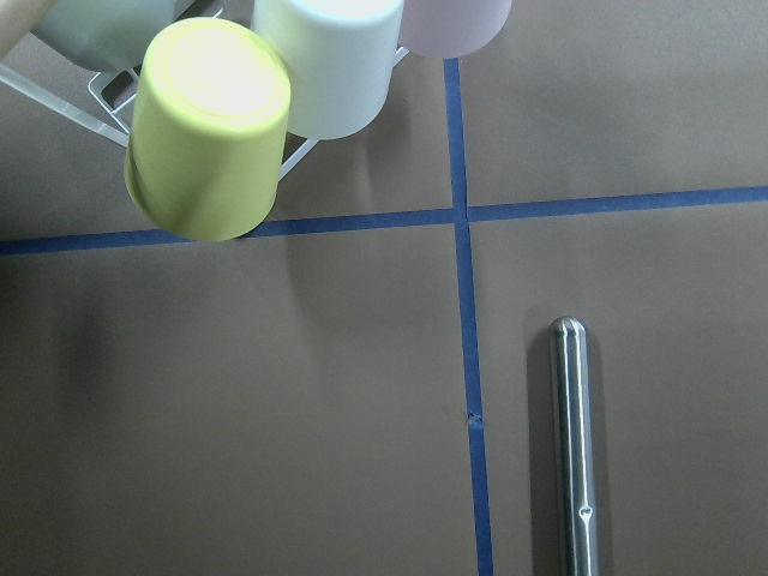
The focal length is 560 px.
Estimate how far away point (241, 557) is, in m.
0.37
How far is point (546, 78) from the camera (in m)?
0.36
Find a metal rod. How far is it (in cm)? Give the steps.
Location: (569, 333)
Edges: (560, 447), (592, 445)
Apparent span = √((592 − 560)² + (447 − 445)²) = 32 px
True span ≈ 2.0 cm
Depth = focal length × true span ÷ apparent span = 560 × 2.0 ÷ 32 = 35.0 cm
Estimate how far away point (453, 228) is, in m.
0.36
